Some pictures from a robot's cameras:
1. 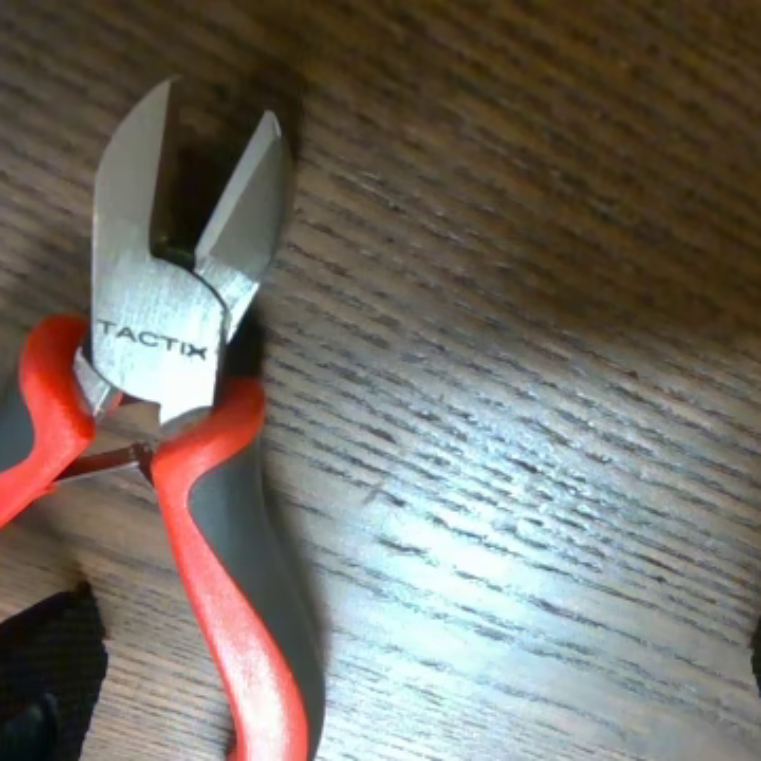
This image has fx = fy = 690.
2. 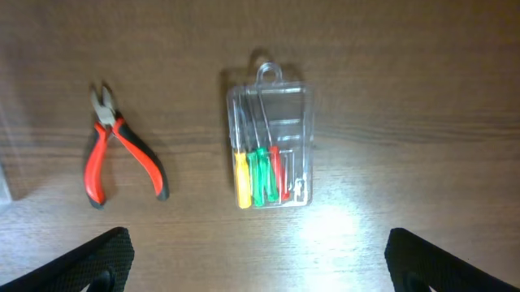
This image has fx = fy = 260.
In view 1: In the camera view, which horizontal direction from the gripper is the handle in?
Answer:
left
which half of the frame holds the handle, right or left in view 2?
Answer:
left
